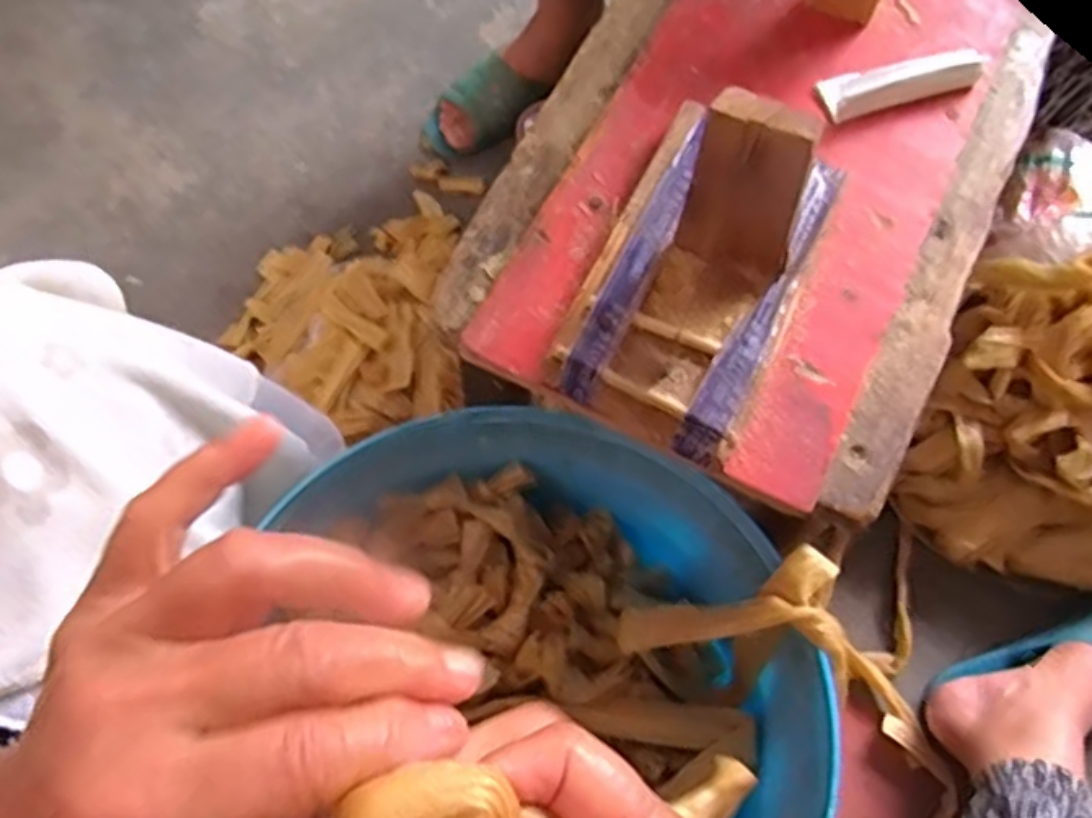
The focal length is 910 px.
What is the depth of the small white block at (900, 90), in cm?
46.4
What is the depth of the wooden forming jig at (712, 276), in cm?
38.2
